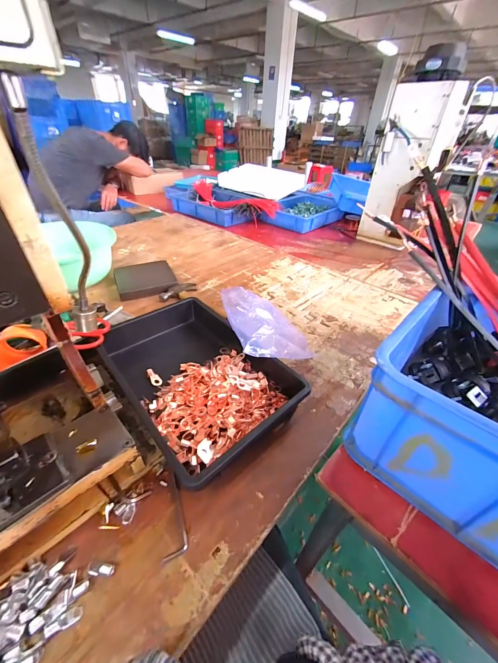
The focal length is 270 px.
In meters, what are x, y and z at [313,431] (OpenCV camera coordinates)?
(0.108, 0.167, 0.452)

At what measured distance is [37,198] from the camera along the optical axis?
1391 mm

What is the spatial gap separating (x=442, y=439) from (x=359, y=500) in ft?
0.494

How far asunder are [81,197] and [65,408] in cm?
161.1

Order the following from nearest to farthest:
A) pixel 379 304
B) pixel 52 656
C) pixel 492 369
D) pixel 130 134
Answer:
pixel 52 656, pixel 492 369, pixel 379 304, pixel 130 134

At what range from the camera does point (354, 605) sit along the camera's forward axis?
2.605 feet

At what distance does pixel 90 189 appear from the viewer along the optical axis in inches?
63.78

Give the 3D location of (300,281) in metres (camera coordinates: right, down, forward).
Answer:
(0.166, -0.160, 0.864)

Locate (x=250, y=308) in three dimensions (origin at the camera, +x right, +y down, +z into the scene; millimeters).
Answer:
(4, -51, 595)

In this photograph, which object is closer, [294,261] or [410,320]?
[410,320]

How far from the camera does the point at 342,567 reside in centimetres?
85.2

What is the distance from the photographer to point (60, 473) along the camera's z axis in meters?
0.304

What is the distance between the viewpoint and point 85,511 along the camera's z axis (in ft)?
1.127

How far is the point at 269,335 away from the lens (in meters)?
0.522

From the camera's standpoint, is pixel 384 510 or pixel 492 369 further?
pixel 492 369

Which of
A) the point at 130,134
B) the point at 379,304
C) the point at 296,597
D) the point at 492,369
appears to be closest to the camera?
the point at 296,597

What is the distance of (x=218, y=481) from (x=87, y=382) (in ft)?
0.776

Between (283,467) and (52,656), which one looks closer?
(52,656)

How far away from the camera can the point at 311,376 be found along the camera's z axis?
54.7 centimetres

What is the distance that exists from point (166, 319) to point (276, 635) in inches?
22.56

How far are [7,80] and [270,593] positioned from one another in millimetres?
653

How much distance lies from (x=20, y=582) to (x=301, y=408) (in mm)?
413

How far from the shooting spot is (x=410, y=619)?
0.760m
